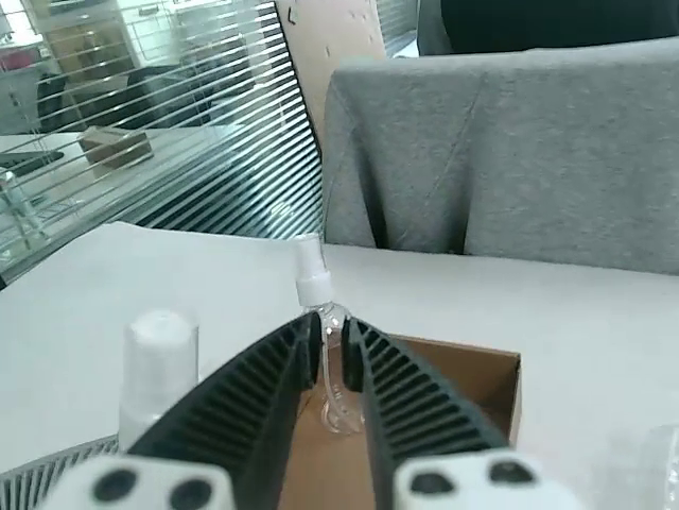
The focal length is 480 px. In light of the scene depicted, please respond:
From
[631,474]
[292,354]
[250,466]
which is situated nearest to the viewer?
[250,466]

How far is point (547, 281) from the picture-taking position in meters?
0.516

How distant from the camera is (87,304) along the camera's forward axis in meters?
0.633

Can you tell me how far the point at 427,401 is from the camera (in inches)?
3.77

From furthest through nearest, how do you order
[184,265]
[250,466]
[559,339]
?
[184,265], [559,339], [250,466]

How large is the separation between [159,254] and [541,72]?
56.1cm

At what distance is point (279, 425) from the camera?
0.102 meters

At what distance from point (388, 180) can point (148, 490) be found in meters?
0.535

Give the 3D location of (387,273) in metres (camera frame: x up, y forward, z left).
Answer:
(-0.022, 0.580, -0.048)

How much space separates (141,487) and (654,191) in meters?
0.493

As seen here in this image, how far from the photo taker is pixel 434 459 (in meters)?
0.081

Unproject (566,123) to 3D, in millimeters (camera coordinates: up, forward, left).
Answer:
(120, 440, -200)

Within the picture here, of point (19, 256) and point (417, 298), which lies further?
point (19, 256)

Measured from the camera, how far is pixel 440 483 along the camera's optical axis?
0.075 meters

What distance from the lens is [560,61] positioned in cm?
41.9

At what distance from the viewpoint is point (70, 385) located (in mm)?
508

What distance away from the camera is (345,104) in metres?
0.542

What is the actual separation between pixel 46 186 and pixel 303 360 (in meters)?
0.883

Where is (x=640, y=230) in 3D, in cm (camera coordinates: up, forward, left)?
(2.4, 47.0, -28.6)

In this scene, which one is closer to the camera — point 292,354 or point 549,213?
point 292,354

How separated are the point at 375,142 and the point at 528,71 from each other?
0.184m

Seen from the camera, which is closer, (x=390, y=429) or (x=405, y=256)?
(x=390, y=429)

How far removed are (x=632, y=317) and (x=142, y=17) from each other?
98.9 centimetres
